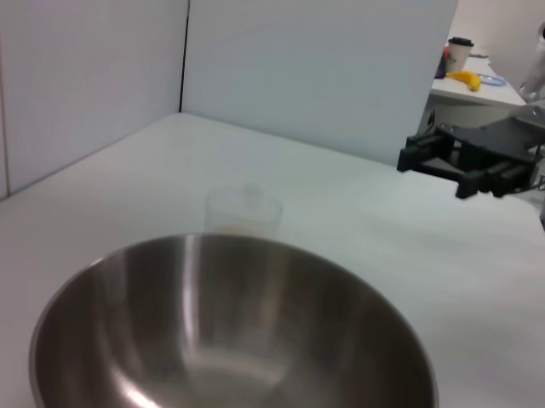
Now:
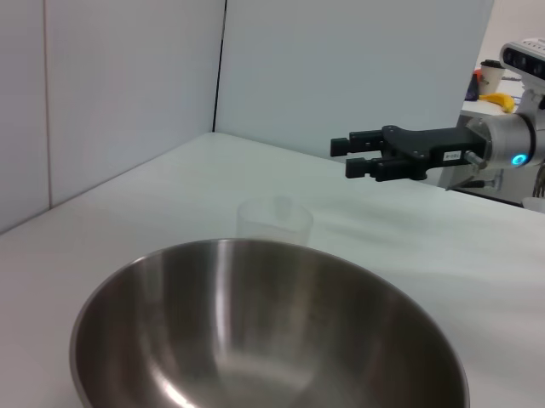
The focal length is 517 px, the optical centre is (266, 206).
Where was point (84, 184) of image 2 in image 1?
[43, 170]
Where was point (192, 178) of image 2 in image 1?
[158, 163]
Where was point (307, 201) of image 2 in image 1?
[277, 186]
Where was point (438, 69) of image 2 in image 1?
[408, 51]
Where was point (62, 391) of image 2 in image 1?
[21, 396]
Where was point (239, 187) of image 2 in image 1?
[207, 172]
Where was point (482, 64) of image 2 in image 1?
[449, 41]
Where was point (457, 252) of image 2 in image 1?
[426, 237]
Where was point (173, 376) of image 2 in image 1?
[137, 377]
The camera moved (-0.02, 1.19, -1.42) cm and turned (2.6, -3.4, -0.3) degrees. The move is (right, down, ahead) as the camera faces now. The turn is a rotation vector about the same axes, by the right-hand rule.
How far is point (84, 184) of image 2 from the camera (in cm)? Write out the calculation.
Same point in image 1: (43, 170)
Lens distortion: small
Without the rotation = (43, 170) rotated by (-2.6, 3.4, 0.3) degrees = (79, 193)
Shift in y = 193 - 184 = 9 px, too small to triangulate
Depth by eye ~ 62.9 cm
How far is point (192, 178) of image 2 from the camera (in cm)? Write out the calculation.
Same point in image 1: (158, 163)
Lens distortion: small
Without the rotation = (158, 163) rotated by (-2.6, 3.4, 0.3) degrees = (190, 186)
Shift in y = 186 - 178 = 8 px, too small to triangulate
Depth by eye ~ 72.0 cm
